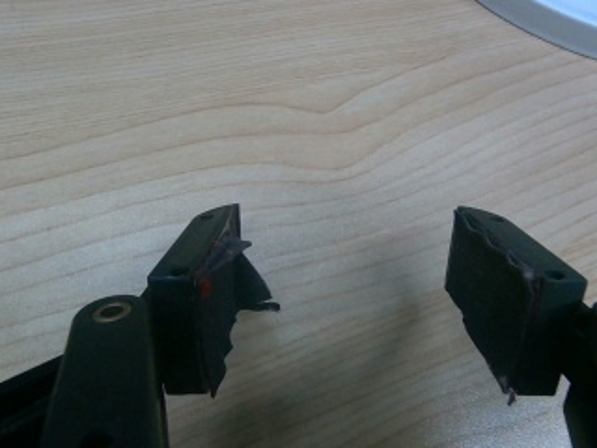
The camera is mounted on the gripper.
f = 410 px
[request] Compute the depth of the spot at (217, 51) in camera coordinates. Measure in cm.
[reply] 15.9 cm
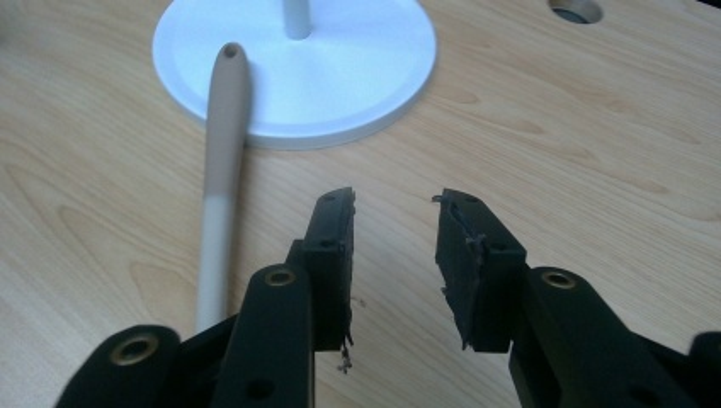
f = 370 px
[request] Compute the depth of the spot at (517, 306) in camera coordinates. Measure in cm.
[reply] 7.5 cm
